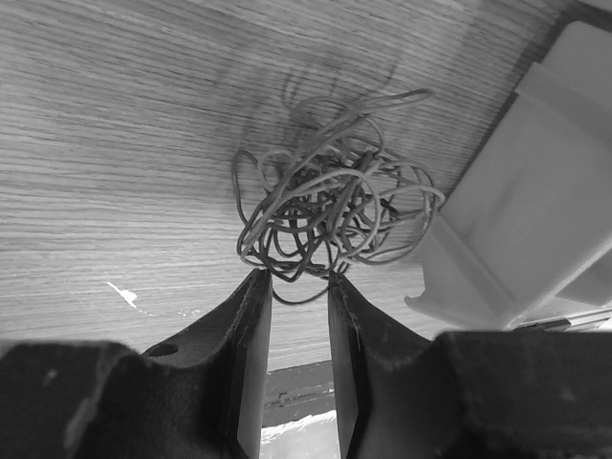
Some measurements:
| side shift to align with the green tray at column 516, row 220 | Right 10.4 centimetres |
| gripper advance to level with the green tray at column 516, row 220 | 3.6 centimetres |
